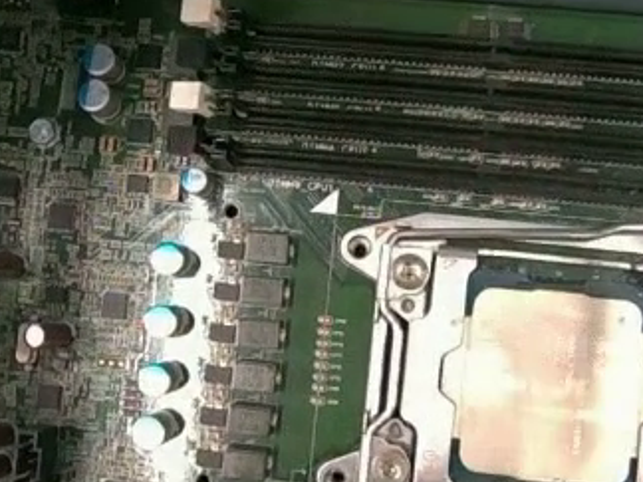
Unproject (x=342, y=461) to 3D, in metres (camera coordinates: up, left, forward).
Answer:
(-0.053, -0.005, 0.187)

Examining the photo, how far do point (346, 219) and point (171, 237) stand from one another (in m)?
0.04

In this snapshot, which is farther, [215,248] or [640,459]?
[215,248]

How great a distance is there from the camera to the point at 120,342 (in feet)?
0.65

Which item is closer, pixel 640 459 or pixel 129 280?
pixel 640 459

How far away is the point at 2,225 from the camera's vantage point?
8.01 inches

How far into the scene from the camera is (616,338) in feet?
0.58

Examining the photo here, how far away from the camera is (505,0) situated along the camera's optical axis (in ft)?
0.65

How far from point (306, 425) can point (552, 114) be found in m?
0.10

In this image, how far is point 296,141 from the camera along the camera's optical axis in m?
0.20

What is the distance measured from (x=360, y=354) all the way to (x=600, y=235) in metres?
0.06

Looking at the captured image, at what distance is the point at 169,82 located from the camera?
0.665 feet

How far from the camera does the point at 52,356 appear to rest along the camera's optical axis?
199 mm

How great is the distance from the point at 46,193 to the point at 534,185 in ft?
0.40

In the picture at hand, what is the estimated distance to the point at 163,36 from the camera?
0.20 m

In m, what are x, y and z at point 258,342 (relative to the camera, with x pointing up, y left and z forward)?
(-0.025, 0.015, 0.191)

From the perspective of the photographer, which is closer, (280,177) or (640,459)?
(640,459)

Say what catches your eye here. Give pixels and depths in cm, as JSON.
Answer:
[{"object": "motherboard", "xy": [215, 451], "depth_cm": 19.1}]
